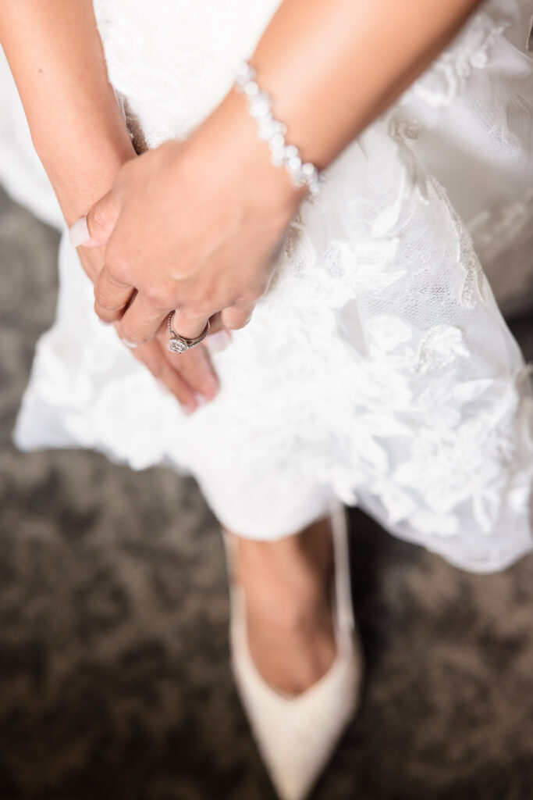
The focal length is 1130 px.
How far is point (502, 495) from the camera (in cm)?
67.2
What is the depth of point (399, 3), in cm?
45.3
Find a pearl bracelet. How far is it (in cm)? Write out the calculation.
Location: (275, 131)
Endpoints: (238, 67), (313, 194)
Size in the image = √((313 - 238)² + (194 - 67)²) = 147 px
Real size ≈ 6.2 cm
Distance = focal length · real size / size in the image = 1130 · 6.2 / 147 = 47.7 cm
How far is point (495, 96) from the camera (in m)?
0.545
